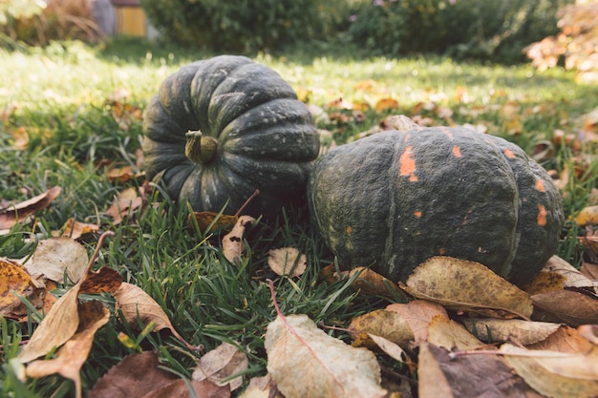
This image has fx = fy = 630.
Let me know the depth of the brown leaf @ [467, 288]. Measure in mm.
I'd estimate 430 mm.
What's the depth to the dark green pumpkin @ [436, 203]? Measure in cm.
Estimated at 45.6 cm.
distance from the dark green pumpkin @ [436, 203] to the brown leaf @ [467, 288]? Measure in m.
Straight line: 0.065 m.
